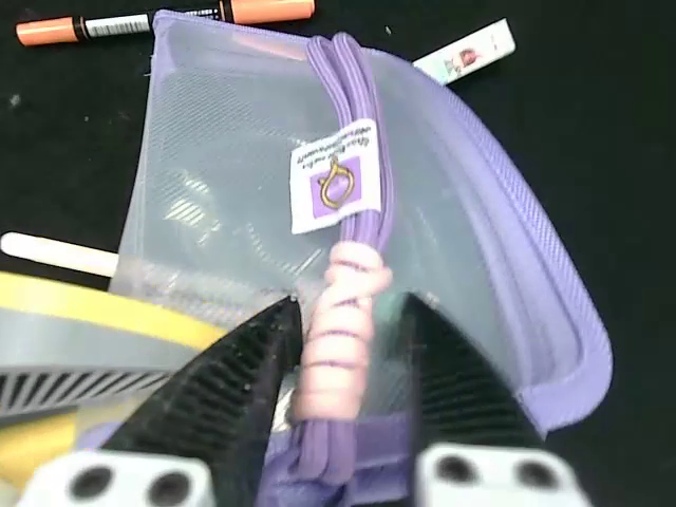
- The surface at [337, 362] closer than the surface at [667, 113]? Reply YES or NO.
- YES.
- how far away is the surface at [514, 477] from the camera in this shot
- I'd estimate 0.076 m.
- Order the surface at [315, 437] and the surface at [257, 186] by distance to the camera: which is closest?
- It's the surface at [315, 437].
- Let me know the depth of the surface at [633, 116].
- Somewhere near 0.312 m.
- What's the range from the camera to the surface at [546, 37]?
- Its depth is about 0.296 m.
